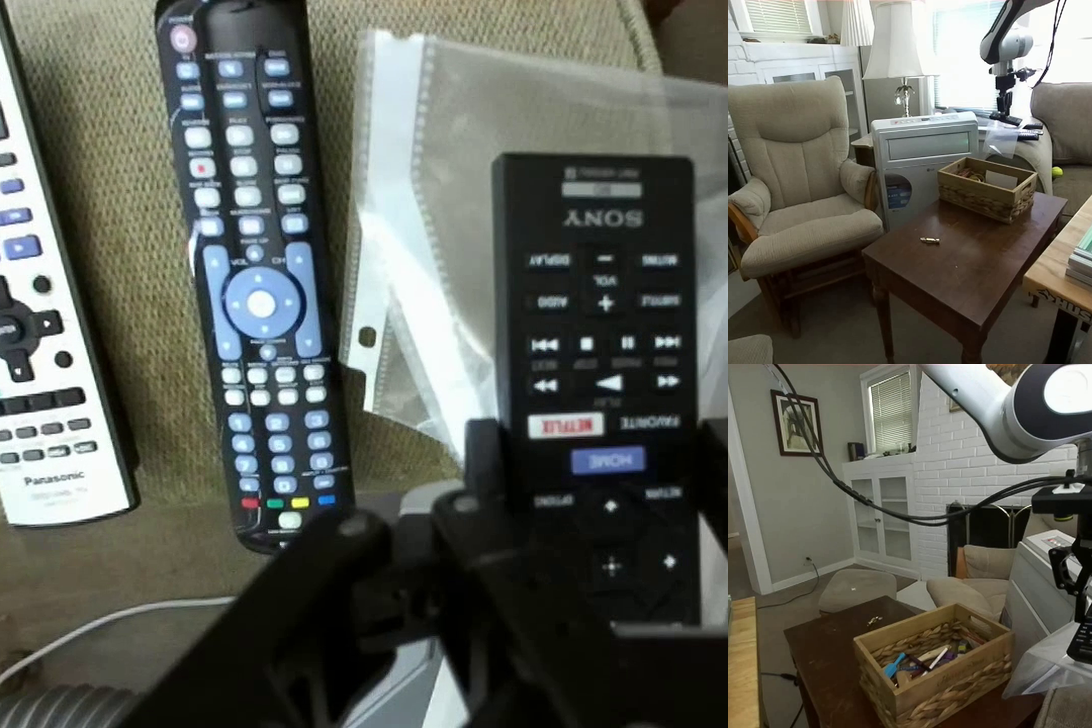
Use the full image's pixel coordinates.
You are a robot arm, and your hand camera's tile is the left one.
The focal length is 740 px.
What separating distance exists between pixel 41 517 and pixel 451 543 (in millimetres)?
235

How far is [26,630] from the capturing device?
48.59 inches

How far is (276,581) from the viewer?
10.6 cm

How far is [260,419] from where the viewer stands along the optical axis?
10.95 inches

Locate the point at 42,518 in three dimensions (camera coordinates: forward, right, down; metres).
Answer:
(0.303, -0.121, 0.059)

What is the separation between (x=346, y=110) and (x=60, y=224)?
11.6cm

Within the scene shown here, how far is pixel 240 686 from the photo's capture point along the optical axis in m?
0.09

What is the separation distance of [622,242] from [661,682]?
97 mm

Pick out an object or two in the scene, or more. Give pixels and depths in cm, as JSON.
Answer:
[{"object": "blue-buttoned remote", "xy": [262, 302], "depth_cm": 26.3}, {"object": "black remote", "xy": [601, 302], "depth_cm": 15.2}, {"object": "white remote", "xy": [8, 273], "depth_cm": 28.3}]

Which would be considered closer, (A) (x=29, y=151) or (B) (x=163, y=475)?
(A) (x=29, y=151)

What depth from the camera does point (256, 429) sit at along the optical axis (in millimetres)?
279

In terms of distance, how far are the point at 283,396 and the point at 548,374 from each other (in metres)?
0.14

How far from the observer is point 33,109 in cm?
27.7

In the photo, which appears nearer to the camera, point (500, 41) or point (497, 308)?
point (497, 308)

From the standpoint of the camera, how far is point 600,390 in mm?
152

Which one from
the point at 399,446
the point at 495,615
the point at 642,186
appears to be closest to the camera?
the point at 495,615

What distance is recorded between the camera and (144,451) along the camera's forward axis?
1.088 feet

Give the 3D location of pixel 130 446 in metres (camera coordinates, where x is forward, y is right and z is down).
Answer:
(0.308, -0.090, 0.033)
